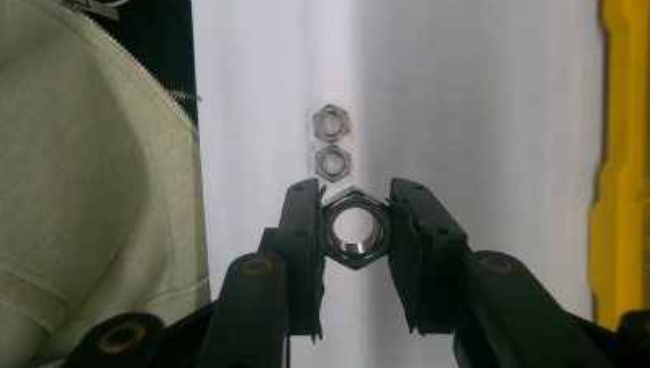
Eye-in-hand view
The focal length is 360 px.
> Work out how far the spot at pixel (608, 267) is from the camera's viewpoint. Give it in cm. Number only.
21.8
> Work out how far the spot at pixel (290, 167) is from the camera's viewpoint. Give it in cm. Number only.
22.5
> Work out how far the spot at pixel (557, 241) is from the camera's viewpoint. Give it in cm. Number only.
23.3
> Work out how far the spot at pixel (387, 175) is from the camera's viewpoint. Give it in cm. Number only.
22.7
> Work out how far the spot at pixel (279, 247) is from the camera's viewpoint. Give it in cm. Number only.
7.6
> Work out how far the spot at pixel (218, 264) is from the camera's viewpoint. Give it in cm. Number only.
22.8
